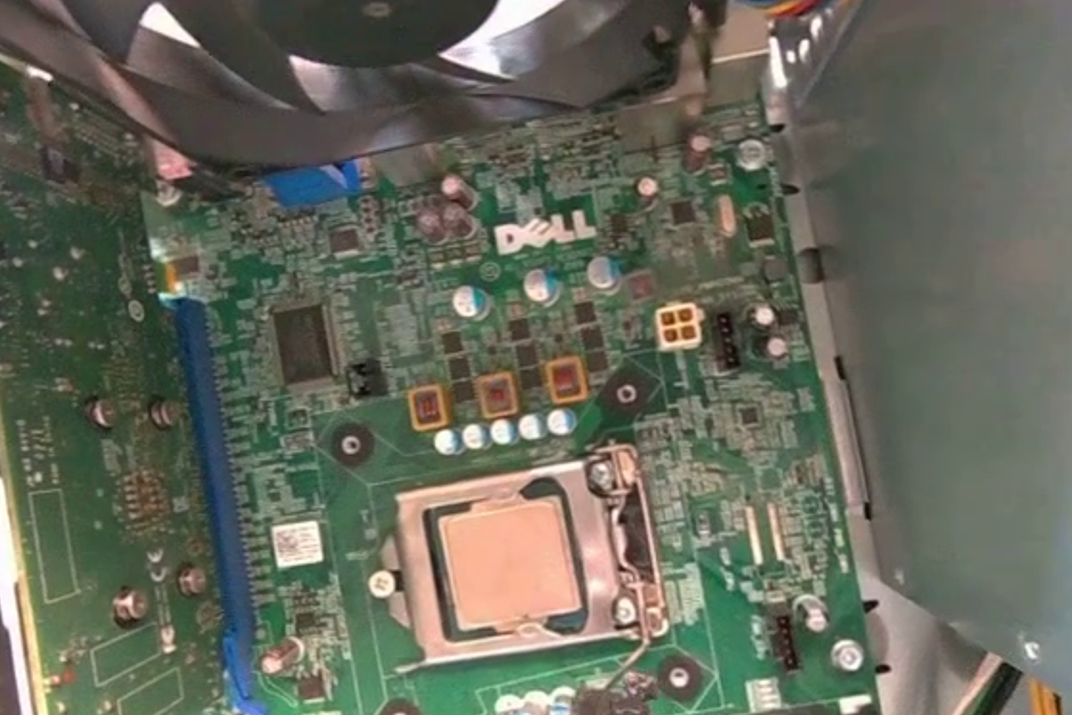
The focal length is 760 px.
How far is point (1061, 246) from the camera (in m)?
0.101
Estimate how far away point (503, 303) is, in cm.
20.3
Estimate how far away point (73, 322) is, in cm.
15.9
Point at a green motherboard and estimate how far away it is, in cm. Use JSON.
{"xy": [526, 430], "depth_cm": 19.4}
